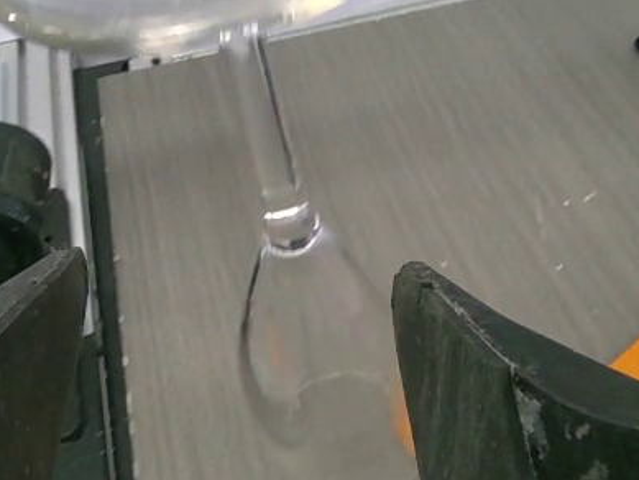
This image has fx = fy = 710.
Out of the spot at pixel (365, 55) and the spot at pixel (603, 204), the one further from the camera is the spot at pixel (365, 55).
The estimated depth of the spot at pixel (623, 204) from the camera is 507 mm.
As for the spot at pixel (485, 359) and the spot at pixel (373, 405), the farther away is the spot at pixel (373, 405).
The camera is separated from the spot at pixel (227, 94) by 593 mm.
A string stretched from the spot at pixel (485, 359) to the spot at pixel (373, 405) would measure 337 mm.
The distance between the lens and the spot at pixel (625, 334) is 447 mm.
